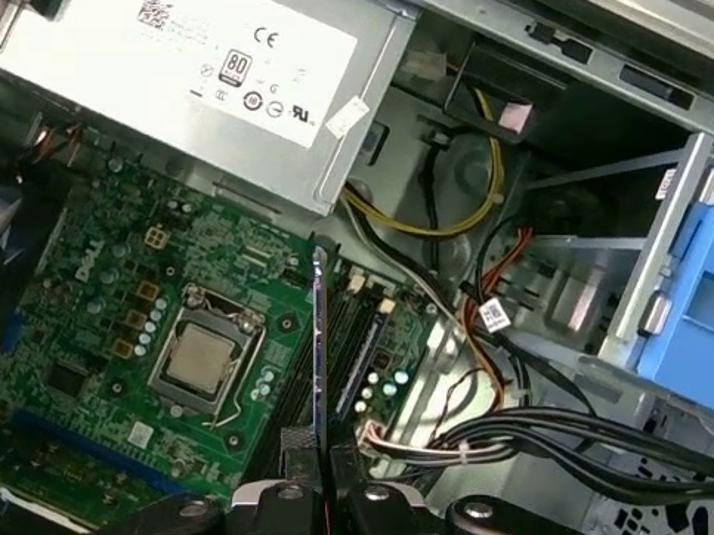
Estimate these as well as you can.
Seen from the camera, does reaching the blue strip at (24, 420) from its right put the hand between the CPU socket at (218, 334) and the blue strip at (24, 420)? Yes
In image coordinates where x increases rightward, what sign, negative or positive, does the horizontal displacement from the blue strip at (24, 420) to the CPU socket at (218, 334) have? Positive
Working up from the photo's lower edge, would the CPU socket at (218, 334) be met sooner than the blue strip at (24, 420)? No
